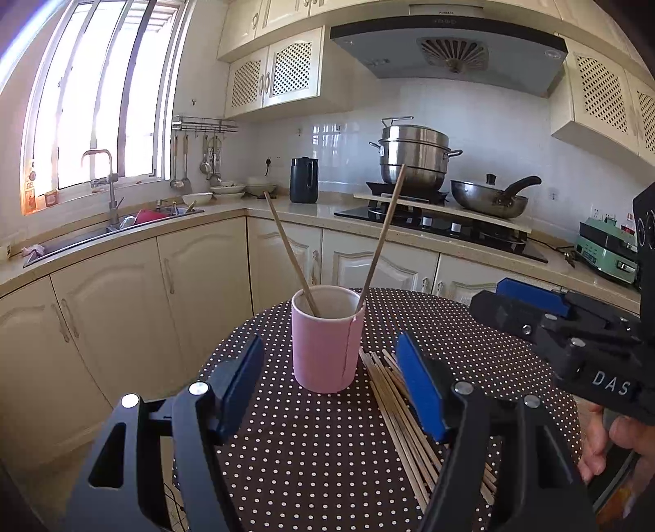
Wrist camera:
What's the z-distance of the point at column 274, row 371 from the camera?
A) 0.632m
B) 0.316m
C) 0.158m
B
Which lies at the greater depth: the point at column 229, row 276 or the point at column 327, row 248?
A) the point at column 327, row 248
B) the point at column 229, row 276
B
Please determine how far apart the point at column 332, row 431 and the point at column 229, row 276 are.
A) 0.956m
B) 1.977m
A
